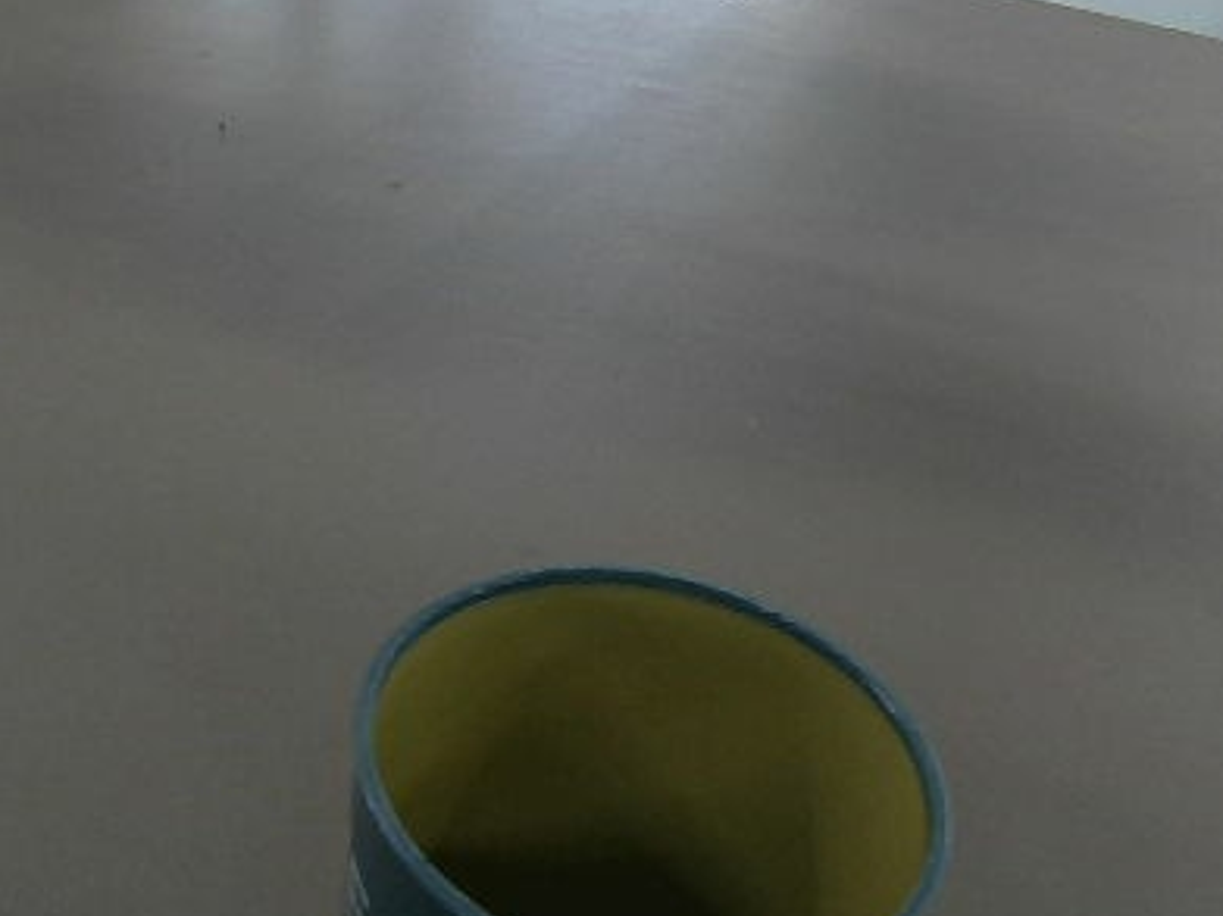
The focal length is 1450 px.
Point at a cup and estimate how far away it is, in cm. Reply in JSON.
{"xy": [655, 823], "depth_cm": 24.8}
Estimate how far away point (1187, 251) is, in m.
0.72
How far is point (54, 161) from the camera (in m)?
0.61
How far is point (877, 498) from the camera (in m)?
0.46
